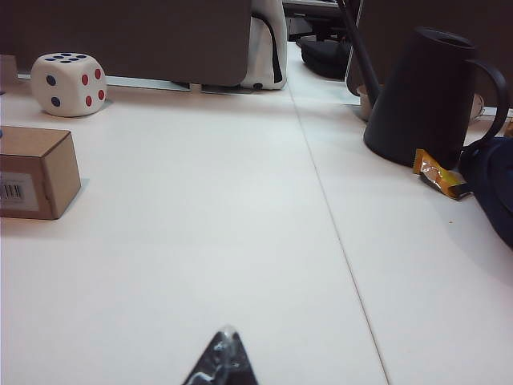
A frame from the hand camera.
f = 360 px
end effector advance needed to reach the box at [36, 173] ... 22.2 cm
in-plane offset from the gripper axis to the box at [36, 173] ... 19.7 cm to the left and 7.6 cm down
